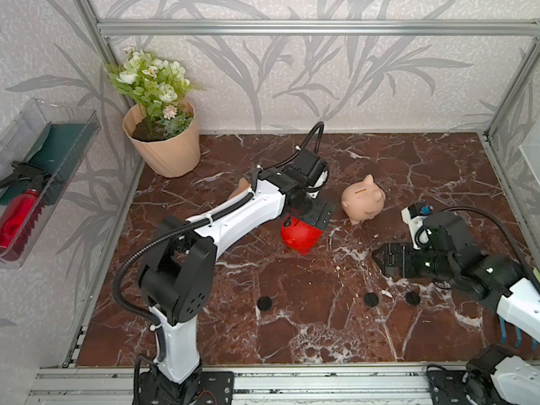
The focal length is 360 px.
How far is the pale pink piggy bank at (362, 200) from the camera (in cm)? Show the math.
Physical span: about 12.0 cm
Edges: (344, 213), (380, 187)
Span in the image = sqrt((380 - 344)^2 + (213 - 187)^2) = 44 px
Depth = focal length * physical span / span in the image = 360 * 12.0 / 44 = 98.2 cm
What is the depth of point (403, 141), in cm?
121.2
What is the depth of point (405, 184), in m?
1.098
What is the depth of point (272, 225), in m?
1.012
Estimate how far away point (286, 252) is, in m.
0.957
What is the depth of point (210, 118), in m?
1.229
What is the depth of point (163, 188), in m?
1.089
